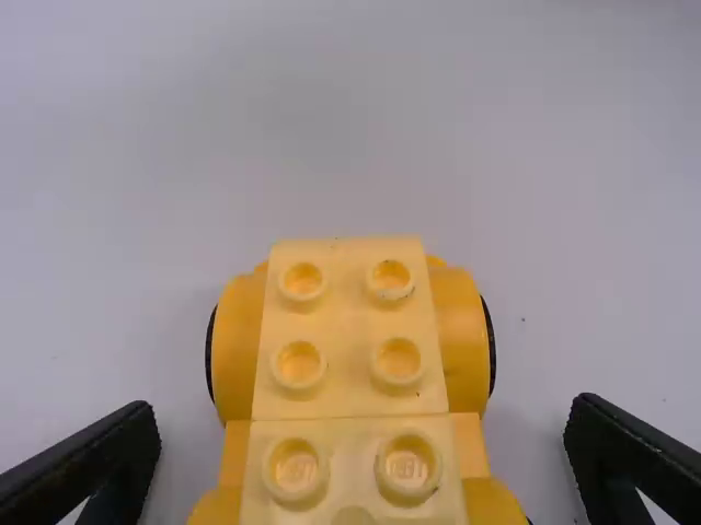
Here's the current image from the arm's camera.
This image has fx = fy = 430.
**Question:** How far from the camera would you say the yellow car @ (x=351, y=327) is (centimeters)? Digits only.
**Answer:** 7.6

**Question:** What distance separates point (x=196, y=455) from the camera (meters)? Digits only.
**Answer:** 0.101

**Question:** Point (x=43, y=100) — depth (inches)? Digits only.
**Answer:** 7.7

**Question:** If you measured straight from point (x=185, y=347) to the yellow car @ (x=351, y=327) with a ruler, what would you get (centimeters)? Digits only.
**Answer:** 6.4

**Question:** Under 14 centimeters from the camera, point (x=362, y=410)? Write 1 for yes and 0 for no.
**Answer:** 1

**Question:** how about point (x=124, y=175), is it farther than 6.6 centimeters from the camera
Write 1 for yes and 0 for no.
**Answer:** 1

